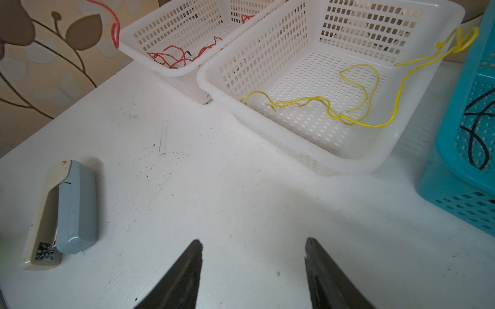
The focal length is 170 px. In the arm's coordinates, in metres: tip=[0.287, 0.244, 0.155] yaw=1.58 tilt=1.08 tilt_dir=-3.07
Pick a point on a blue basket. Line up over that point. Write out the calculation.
Blue basket: pixel (456, 185)
Going straight down, the gripper lands at: (265, 265)
Gap right in the image ≈ 0.189 m
Gap up in the image ≈ 0.055 m
Image right, in the arm's axes = (cos(yaw), sin(yaw)) = (cos(1.58), sin(1.58)) = (-0.009, 1.000)
Image up, in the arm's axes = (-sin(yaw), cos(yaw)) = (-1.000, -0.009)
Move = gap right × image right + gap up × image up = 0.189 × (-0.009, 1.000) + 0.055 × (-1.000, -0.009) = (-0.057, 0.189) m
Target = tip + move = (0.287, 0.244) + (-0.057, 0.189) = (0.230, 0.433) m
Length of the move = √((-0.057)² + 0.189²) = 0.197 m
Lined up already (within 0.02 m)? 0.197 ≥ 0.02, so no
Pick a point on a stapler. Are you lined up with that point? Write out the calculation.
Stapler: pixel (62, 231)
Going straight down, the gripper lands at: (265, 265)
Gap right in the image ≈ -0.274 m
Gap up in the image ≈ 0.040 m
Image right, in the arm's axes = (cos(yaw), sin(yaw)) = (cos(1.58), sin(1.58)) = (-0.009, 1.000)
Image up, in the arm's axes = (-sin(yaw), cos(yaw)) = (-1.000, -0.009)
Move = gap right × image right + gap up × image up = -0.274 × (-0.009, 1.000) + 0.040 × (-1.000, -0.009) = (-0.038, -0.274) m
Target = tip + move = (0.287, 0.244) + (-0.038, -0.274) = (0.249, -0.030) m
Length of the move = √((-0.038)² + (-0.274)²) = 0.277 m
Lined up (within 0.02 m)? 0.277 ≥ 0.02, so no
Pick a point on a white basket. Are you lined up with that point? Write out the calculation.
White basket: pixel (286, 59)
Going straight down, the gripper lands at: (265, 265)
Gap right in the image ≈ 0.063 m
Gap up in the image ≈ 0.355 m
Image right, in the arm's axes = (cos(yaw), sin(yaw)) = (cos(1.58), sin(1.58)) = (-0.009, 1.000)
Image up, in the arm's axes = (-sin(yaw), cos(yaw)) = (-1.000, -0.009)
Move = gap right × image right + gap up × image up = 0.063 × (-0.009, 1.000) + 0.355 × (-1.000, -0.009) = (-0.356, 0.060) m
Target = tip + move = (0.287, 0.244) + (-0.356, 0.060) = (-0.069, 0.304) m
Length of the move = √((-0.356)² + 0.060²) = 0.361 m
Lined up (within 0.02 m)? 0.361 ≥ 0.02, so no
